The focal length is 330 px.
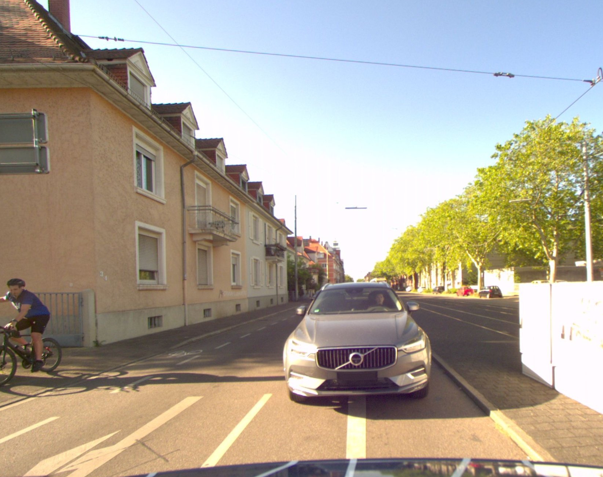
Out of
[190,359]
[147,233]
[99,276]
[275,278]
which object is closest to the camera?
[190,359]

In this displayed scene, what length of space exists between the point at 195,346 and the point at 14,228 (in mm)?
5715

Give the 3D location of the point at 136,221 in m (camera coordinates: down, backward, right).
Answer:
(-0.44, -12.34, -5.32)

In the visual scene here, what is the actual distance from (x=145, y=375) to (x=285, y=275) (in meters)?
26.6

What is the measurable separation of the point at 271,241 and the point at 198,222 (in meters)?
13.2

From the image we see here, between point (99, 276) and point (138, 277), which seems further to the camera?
point (138, 277)

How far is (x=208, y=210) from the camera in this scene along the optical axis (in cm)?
1805

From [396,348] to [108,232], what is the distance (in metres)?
10.0

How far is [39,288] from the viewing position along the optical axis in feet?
34.1

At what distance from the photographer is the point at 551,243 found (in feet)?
98.0

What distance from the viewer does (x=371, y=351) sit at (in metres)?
3.62

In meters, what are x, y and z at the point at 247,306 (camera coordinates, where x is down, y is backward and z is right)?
(4.47, -22.34, -3.37)

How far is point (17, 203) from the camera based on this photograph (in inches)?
426

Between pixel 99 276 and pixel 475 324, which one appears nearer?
pixel 99 276

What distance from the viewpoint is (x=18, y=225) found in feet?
35.2

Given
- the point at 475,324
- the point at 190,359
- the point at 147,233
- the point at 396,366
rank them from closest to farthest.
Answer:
1. the point at 396,366
2. the point at 190,359
3. the point at 475,324
4. the point at 147,233

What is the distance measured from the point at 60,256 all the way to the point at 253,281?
14015 mm

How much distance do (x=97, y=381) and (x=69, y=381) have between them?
0.47 m

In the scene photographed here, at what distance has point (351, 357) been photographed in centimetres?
362

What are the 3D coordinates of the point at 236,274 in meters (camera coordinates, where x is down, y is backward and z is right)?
(2.29, -21.68, -3.87)

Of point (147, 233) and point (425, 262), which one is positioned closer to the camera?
point (147, 233)

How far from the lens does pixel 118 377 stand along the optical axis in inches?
285

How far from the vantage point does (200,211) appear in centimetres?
1751
